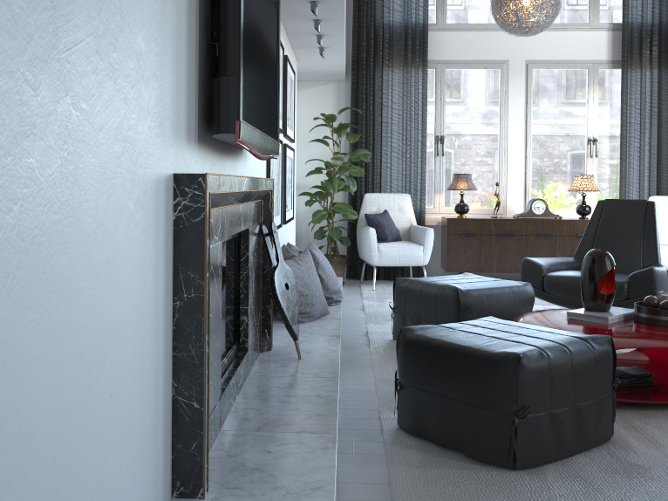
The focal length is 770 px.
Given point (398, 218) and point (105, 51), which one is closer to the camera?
point (105, 51)

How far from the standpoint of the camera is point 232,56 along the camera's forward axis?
202cm

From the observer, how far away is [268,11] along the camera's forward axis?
2707 mm

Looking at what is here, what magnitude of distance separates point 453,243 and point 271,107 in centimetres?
426

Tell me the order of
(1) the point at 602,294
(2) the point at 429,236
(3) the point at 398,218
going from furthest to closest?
(3) the point at 398,218 → (2) the point at 429,236 → (1) the point at 602,294

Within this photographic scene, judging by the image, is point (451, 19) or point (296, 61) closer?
point (296, 61)

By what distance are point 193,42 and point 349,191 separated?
481cm

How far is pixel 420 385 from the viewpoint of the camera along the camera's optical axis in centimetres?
275

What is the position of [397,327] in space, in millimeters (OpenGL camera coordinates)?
(355, -432, -4414)

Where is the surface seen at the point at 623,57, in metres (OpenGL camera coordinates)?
(2.65, 1.78, -7.11)

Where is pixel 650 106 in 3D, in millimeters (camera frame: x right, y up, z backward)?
(2917, 1333, -7175)

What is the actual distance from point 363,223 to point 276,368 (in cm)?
402

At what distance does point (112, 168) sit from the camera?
1311mm

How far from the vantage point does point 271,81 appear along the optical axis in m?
2.87

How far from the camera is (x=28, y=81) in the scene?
951 mm

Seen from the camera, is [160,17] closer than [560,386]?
Yes

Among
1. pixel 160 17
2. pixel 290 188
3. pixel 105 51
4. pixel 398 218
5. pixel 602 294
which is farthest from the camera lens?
pixel 398 218

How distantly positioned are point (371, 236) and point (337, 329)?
8.65ft

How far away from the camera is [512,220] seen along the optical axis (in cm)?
690

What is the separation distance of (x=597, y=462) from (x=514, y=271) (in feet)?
14.5

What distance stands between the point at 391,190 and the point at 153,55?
576cm

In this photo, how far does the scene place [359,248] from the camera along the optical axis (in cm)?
698

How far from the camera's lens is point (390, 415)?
10.0 ft
